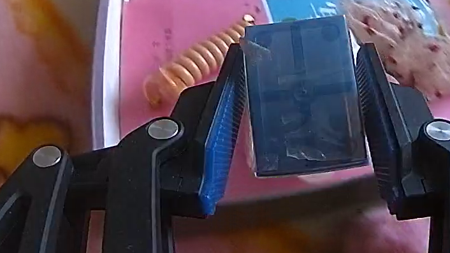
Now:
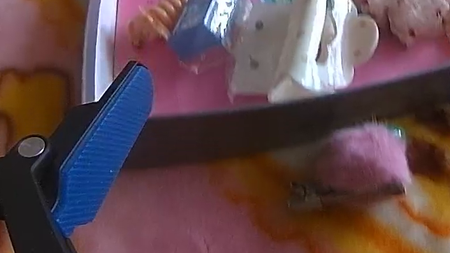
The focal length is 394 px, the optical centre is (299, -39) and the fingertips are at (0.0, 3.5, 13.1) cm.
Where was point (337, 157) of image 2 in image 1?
[370, 240]
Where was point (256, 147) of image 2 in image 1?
[278, 217]
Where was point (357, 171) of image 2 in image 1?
out of view
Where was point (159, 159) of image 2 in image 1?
[178, 233]
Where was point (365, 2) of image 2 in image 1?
[392, 61]
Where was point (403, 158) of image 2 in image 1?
[428, 232]
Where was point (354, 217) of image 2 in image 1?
out of view
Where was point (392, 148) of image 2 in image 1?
[422, 230]
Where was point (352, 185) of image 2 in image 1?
out of view
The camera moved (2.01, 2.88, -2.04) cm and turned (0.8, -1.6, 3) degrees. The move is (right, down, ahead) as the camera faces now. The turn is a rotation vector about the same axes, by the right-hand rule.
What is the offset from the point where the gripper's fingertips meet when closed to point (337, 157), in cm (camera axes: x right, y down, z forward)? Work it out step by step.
Same point in image 1: (370, 240)
Lens distortion: too large to triangulate
Estimated depth ≈ 13.5 cm
Right of the camera ≈ 1.4 cm
Down from the camera ≈ 7.4 cm
From the fingertips = (right, down, depth) − fingertips = (1.4, 7.4, 13.5) − (0.0, 3.5, 13.1) = (1.4, 3.9, 0.4) cm
Between the fingers? no
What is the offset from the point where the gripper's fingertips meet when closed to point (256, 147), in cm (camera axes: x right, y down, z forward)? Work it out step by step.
Same point in image 1: (278, 217)
Lens distortion: too large to triangulate
Estimated depth ≈ 15.8 cm
Right of the camera ≈ -1.9 cm
Down from the camera ≈ 8.1 cm
From the fingertips = (right, down, depth) − fingertips = (-1.9, 8.1, 15.8) − (0.0, 3.5, 13.1) = (-1.9, 4.6, 2.7) cm
Between the fingers? no
